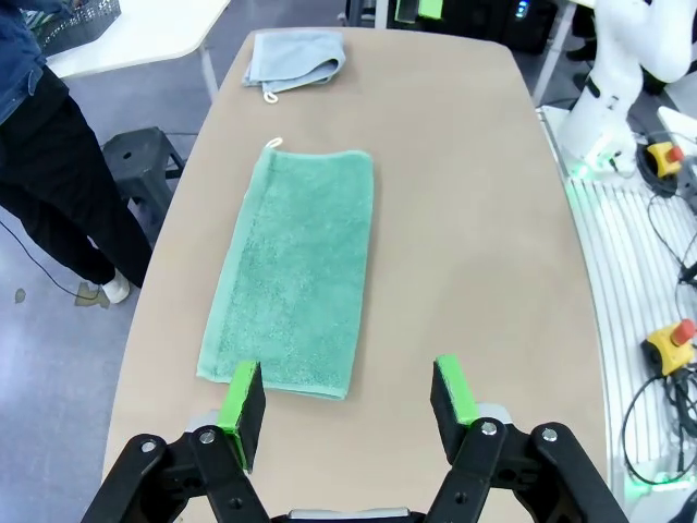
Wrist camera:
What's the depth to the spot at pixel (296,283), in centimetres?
It's roughly 47.2 cm from the lens.
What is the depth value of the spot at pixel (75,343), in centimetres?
About 133.2 cm.
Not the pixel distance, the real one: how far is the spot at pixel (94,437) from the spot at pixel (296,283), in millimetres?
Best guess: 1278 mm.
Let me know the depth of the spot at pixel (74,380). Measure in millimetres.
Depth: 1262 mm.
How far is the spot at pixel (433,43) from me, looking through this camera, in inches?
Close to 29.6 in.
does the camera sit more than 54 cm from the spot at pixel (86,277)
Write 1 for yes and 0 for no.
1
